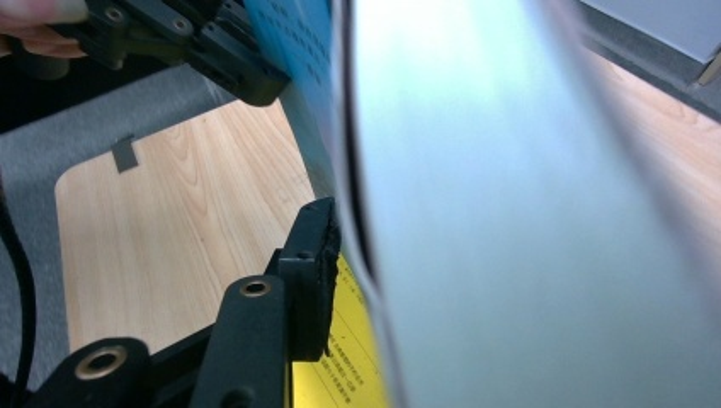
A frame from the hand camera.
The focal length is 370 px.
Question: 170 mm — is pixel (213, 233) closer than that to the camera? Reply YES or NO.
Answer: NO.

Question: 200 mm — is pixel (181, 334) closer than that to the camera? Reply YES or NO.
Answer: NO.

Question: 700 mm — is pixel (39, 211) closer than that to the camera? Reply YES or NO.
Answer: NO.

